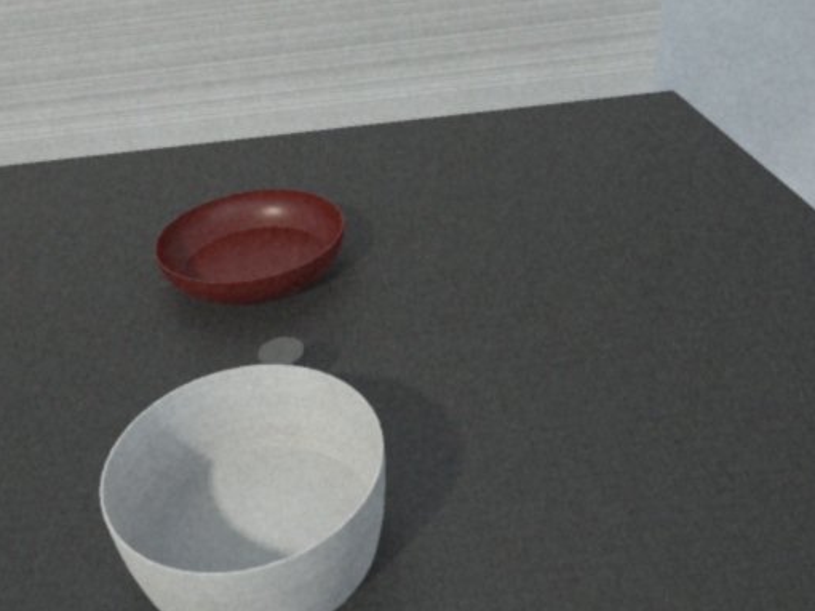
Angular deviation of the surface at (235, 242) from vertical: 90 degrees
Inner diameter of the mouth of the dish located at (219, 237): 143 mm
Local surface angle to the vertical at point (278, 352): 90 degrees
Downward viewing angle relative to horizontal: 34 degrees
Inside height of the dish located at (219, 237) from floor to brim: 28 mm
